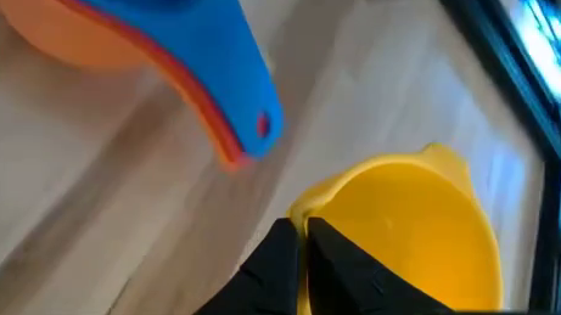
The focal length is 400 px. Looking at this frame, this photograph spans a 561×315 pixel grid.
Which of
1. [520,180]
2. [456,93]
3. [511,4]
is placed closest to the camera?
[456,93]

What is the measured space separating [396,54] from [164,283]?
0.262 m

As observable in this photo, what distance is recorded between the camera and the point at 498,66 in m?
0.434

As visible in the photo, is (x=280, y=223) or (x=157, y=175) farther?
(x=157, y=175)

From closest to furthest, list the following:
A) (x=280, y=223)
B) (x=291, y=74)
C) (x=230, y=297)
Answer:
1. (x=230, y=297)
2. (x=280, y=223)
3. (x=291, y=74)

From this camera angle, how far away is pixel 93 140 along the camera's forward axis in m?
0.170

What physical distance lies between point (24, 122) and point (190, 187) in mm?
77

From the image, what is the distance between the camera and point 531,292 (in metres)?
0.413

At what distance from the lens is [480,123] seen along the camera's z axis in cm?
41.1

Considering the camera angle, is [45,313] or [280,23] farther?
[280,23]

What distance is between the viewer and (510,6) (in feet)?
1.686

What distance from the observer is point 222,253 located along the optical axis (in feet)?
0.655

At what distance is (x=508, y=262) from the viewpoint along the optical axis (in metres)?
0.394

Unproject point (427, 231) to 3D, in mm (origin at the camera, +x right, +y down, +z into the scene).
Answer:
(51, 26, 137)

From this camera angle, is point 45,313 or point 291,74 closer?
point 45,313

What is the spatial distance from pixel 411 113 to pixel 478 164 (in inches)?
4.38

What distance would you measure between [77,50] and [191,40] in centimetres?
5.5

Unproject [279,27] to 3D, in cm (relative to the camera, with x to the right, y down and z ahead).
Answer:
(-0.1, -8.4, 25.6)

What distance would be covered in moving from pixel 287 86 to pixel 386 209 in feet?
0.438

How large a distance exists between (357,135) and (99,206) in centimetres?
18.2

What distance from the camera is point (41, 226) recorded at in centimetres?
15.2

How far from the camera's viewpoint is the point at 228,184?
21.0 centimetres

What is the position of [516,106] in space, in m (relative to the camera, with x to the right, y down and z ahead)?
(0.268, -0.058, 0.460)
